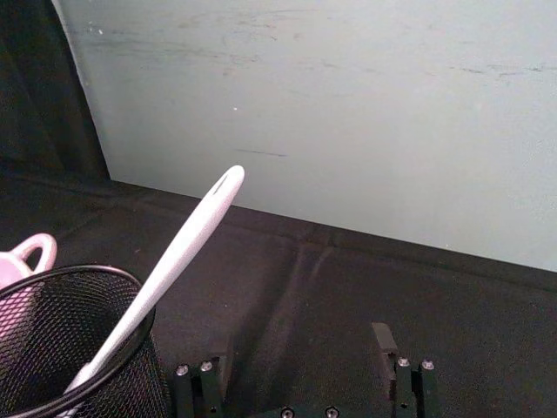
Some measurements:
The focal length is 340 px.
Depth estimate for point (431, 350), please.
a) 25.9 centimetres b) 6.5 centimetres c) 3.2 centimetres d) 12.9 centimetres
a)
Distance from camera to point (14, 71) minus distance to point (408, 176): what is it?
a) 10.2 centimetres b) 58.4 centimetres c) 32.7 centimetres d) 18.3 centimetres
a)
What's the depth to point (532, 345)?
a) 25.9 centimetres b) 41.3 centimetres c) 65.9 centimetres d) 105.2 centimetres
a)
